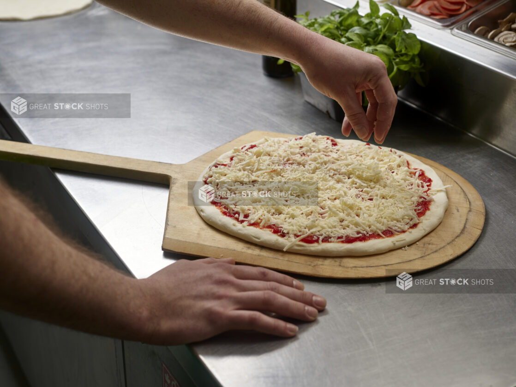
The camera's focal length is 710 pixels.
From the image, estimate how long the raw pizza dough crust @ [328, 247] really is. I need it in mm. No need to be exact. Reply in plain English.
Looks like 297 mm.
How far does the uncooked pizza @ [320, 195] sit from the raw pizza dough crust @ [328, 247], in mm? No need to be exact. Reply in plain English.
About 107 mm, straight-line.
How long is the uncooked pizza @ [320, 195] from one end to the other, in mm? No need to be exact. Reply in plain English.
I'd guess 339 mm.
